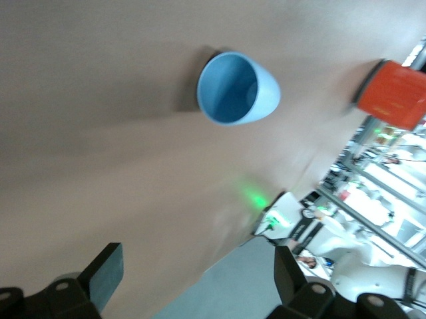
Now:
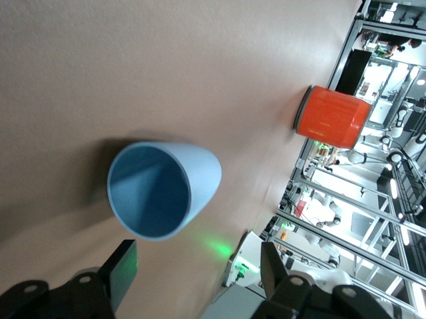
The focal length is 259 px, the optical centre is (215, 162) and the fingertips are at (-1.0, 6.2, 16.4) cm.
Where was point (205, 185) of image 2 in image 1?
[266, 100]
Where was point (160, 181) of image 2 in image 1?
[233, 89]
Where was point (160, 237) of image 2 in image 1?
[225, 123]
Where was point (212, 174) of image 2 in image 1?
[272, 96]
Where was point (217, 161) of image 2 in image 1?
[278, 89]
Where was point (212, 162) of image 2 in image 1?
[274, 86]
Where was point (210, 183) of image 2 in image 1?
[270, 102]
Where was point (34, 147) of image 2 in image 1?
[164, 36]
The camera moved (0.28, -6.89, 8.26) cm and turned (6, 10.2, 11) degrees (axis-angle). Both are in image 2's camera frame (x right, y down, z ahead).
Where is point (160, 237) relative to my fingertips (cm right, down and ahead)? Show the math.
Match in image 1: (225, 123)
Lens distortion: small
Without the rotation = (225, 123) rotated by (-6, -10.2, -11) degrees = (174, 153)
Parallax in y = 153 - 237 = -84 px
Pixels from centre = 153 - 162 = -9 px
Depth = (focal length * move down - pixels from centre * move ahead) / parallax = (259 * (-6.89) - (-9) * 8.26) / (-84) = (-1784.51 - (-74.34)) / (-84) = -1710.17 / (-84) = 20.4 cm
Right of the camera = (x - centre x) * depth / focal length = (160 - 215) * 20.4 / 259 = -4.3 cm
Down from the camera = (y - centre y) * depth / focal length = (237 - 162) * 20.4 / 259 = 5.9 cm
Offset = (right, down, depth) - fingertips = (-4.3, 5.9, 20.4) - (-1.0, 6.2, 16.4) = (-3.3, -0.3, 4.0) cm
Between the fingers? no
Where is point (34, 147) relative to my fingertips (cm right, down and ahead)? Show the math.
Match in image 1: (164, 36)
Lens distortion: small
Without the rotation = (164, 36) rotated by (-6, -10.2, -11) degrees = (96, 78)
Parallax in y = 78 - 147 = -69 px
Pixels from centre = 78 - 162 = -84 px
Depth = (focal length * move down - pixels from centre * move ahead) / parallax = (259 * (-6.89) - (-84) * 8.26) / (-69) = (-1784.51 - (-693.84)) / (-69) = -1090.67 / (-69) = 15.8 cm
Right of the camera = (x - centre x) * depth / focal length = (34 - 215) * 15.8 / 259 = -11.0 cm
Down from the camera = (y - centre y) * depth / focal length = (147 - 162) * 15.8 / 259 = -0.9 cm
Offset = (right, down, depth) - fingertips = (-11.0, -0.9, 15.8) - (-1.0, 6.2, 16.4) = (-10.0, -7.1, -0.6) cm
Between the fingers? no
